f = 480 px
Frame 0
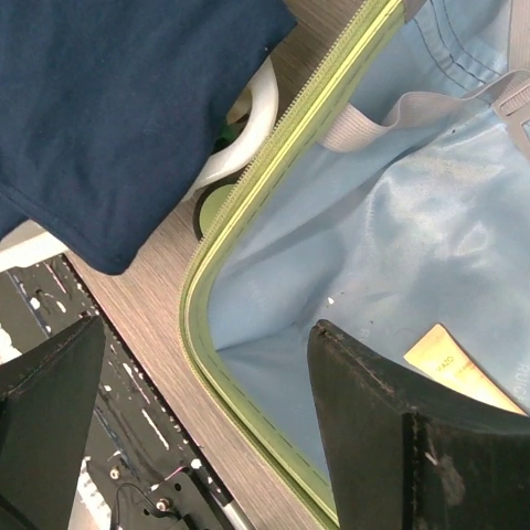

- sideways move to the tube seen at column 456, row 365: 15 cm to the right.
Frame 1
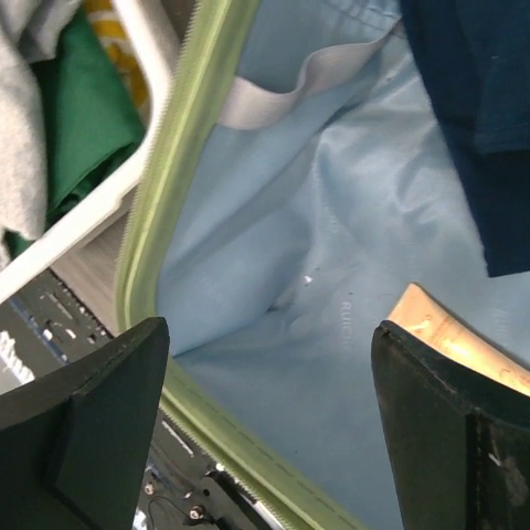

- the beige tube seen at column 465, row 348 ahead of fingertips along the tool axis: 5 cm.
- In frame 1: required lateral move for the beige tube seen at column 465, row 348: Right.
